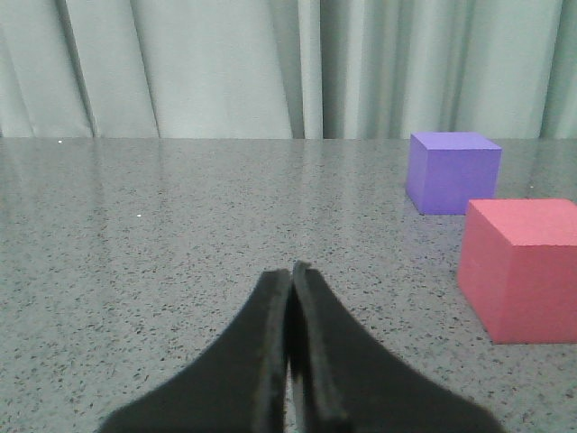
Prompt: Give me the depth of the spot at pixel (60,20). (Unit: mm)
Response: ~595mm

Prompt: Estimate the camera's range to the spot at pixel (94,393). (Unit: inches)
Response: ~8.2in

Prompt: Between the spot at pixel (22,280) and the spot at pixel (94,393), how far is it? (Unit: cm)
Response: ~13.0cm

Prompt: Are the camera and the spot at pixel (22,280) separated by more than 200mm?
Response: yes

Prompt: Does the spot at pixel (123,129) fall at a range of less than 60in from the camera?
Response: yes

